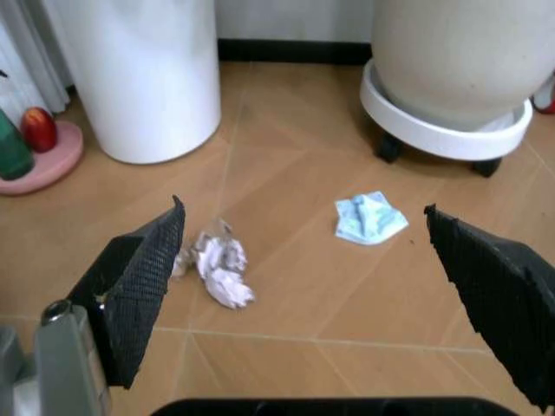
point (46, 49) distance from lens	78.3 cm
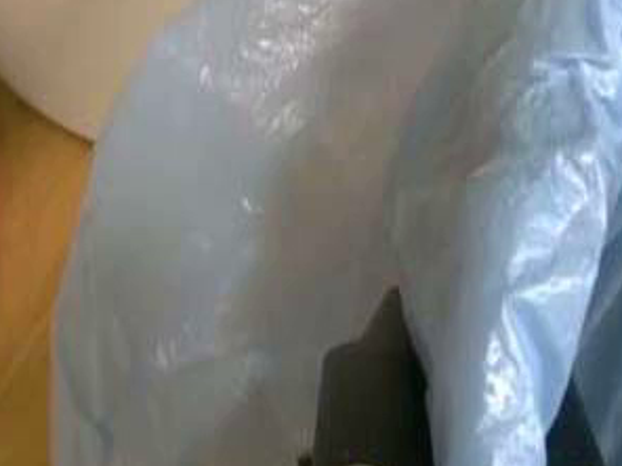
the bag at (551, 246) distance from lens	10.1 cm
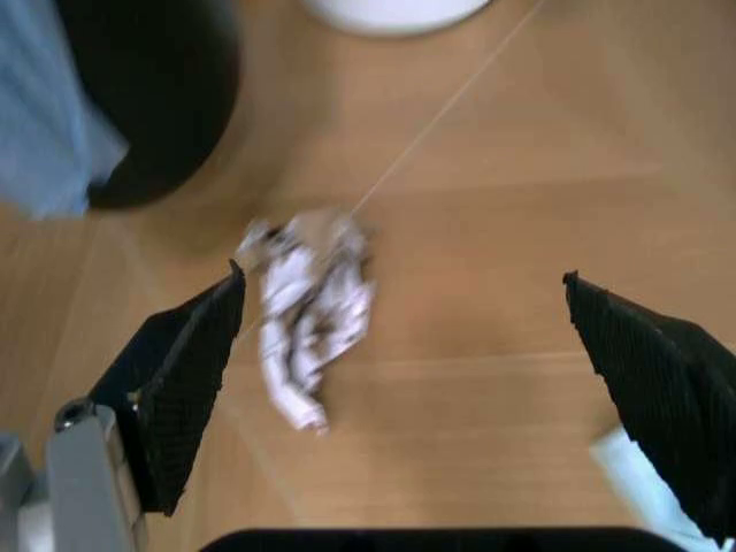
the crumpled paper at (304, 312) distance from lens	27.7 cm
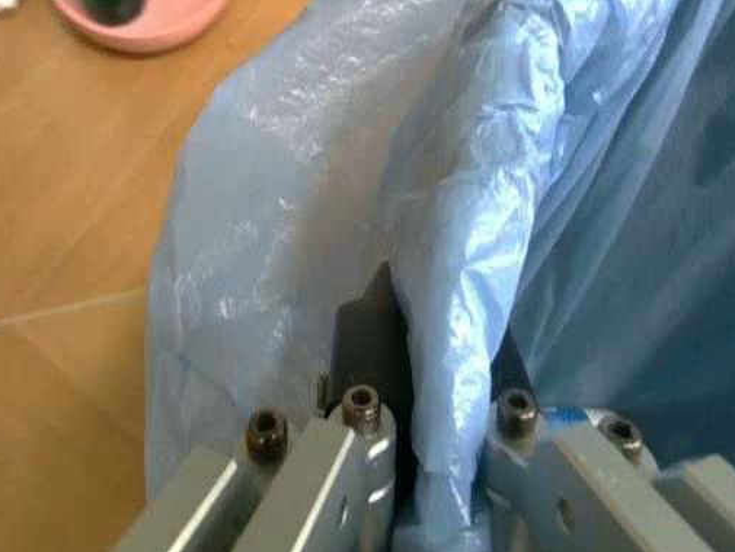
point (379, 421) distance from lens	9.7 cm
